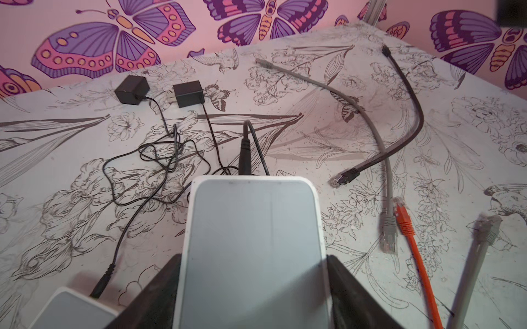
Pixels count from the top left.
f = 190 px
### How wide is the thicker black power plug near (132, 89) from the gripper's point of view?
6.1 centimeters

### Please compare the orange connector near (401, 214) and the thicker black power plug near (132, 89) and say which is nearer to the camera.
The orange connector

